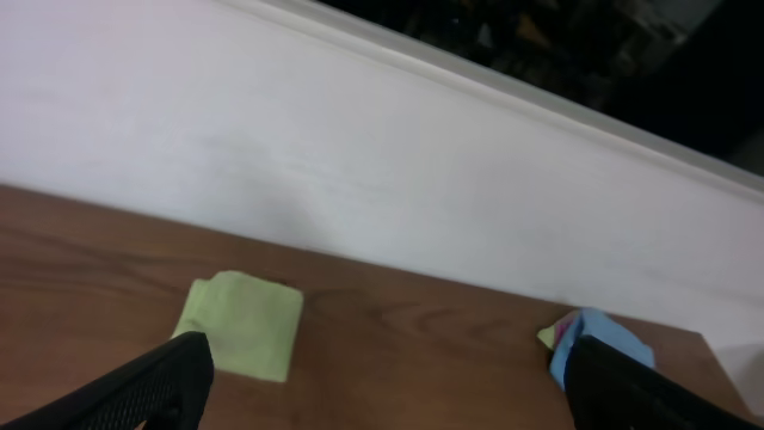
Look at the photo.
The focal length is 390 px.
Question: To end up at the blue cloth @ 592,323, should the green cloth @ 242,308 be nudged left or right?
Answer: Right.

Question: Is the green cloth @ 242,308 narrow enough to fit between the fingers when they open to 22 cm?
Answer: Yes.

